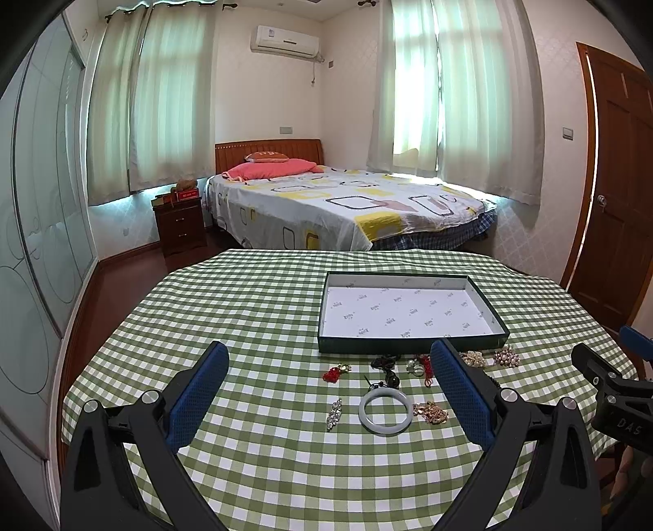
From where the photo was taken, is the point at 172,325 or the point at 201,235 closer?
the point at 172,325

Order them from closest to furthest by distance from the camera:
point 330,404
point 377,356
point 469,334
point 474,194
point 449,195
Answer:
1. point 330,404
2. point 377,356
3. point 469,334
4. point 449,195
5. point 474,194

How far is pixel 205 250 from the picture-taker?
6.714ft

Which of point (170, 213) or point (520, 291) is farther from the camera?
point (170, 213)

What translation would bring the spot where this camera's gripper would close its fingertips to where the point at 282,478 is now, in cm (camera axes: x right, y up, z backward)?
(-5.1, -18.2, -6.5)

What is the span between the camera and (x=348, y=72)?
217.7cm

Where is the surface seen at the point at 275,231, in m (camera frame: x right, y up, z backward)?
(-0.268, 0.205, -1.201)

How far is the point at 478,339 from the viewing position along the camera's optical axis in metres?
0.348

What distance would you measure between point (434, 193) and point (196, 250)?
202.5cm

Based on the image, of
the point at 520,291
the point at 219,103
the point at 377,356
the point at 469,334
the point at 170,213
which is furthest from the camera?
the point at 219,103

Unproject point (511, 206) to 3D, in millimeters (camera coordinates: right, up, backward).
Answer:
(1360, 500, -1472)

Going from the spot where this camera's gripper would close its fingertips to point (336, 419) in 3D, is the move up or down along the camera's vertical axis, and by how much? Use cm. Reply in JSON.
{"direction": "down", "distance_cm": 14.4}

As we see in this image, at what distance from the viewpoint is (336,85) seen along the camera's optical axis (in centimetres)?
238.9

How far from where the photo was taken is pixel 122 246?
1854 mm

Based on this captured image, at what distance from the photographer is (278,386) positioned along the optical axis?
0.315 meters

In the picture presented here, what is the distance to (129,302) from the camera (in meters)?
1.294

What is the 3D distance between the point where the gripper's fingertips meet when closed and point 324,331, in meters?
0.293

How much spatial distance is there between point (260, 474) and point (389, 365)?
23.2 cm

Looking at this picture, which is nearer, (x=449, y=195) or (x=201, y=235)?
(x=449, y=195)

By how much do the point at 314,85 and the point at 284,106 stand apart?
21.41 inches

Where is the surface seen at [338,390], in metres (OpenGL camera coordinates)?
(0.012, -0.157, -0.311)

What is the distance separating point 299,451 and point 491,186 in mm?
1933

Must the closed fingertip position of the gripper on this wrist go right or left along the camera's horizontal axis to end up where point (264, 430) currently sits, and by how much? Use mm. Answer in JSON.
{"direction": "left", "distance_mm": 78}

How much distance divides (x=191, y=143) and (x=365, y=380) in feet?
8.409

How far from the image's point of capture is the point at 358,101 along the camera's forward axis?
7.367 ft

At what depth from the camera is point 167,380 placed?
29.7 cm

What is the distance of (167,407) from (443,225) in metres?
1.265
